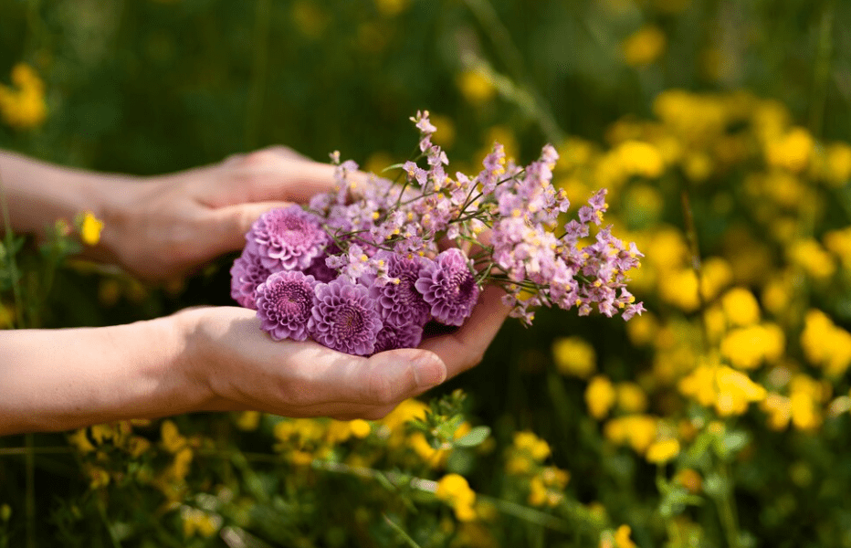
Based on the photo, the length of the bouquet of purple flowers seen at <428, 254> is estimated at 0.230 m.
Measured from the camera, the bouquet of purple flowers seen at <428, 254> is 0.724 m away.
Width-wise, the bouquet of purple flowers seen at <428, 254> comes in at 0.127 m.
